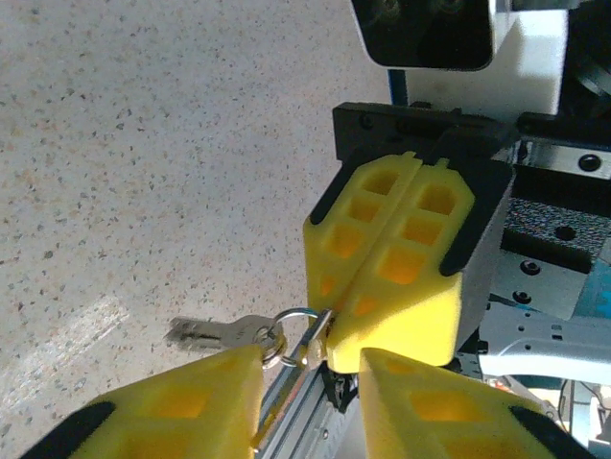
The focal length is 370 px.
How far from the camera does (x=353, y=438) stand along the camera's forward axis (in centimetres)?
47.1

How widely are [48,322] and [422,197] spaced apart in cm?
16.2

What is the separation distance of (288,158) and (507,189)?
24.1cm

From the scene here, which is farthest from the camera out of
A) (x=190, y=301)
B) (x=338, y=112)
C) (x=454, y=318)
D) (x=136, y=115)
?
(x=190, y=301)

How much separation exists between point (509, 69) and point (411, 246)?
0.234ft

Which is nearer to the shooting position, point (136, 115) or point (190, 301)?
point (136, 115)

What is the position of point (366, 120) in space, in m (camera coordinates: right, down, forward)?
(0.024, -0.043, 0.146)

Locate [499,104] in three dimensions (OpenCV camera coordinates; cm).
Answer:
(6.8, -4.4, 13.1)

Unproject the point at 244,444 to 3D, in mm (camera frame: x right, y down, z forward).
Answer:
(-12, 41, 70)

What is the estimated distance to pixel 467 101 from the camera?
0.137m

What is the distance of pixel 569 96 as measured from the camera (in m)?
0.166

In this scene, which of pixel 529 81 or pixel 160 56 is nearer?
pixel 529 81

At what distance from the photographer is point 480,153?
0.363 ft

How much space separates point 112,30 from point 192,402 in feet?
0.615

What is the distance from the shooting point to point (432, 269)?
94 mm

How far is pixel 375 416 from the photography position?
7.4cm

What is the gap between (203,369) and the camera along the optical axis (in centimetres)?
7.6

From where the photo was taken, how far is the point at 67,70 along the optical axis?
0.164 metres

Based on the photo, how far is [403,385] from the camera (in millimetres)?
70

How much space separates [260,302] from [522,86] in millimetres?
229

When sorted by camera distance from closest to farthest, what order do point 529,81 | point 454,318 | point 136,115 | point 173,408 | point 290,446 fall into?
1. point 173,408
2. point 454,318
3. point 529,81
4. point 136,115
5. point 290,446

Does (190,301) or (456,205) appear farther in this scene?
(190,301)

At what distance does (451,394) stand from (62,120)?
0.182 m
